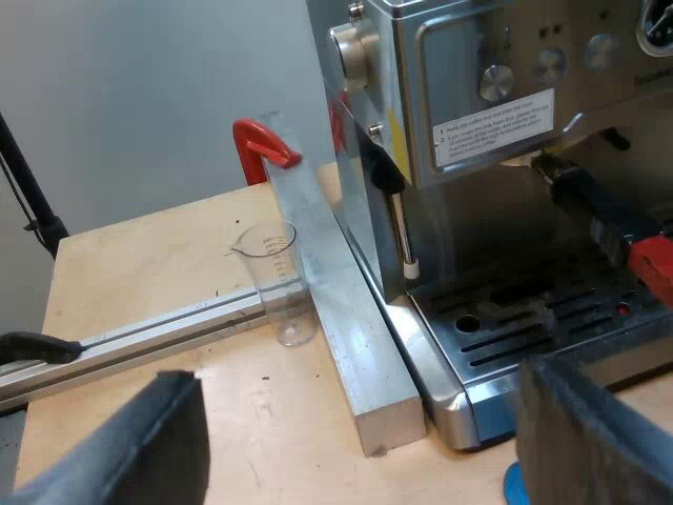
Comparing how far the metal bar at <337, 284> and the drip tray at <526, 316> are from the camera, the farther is the metal bar.
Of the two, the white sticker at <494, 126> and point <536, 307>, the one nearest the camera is the white sticker at <494, 126>.
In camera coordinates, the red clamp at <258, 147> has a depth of 810 mm.
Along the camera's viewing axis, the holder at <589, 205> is 358 mm out.
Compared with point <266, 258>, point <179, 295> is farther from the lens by 164 mm.
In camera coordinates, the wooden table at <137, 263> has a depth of 754 mm.
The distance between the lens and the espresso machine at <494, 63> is 325 mm.
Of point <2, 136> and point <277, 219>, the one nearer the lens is point <277, 219>.
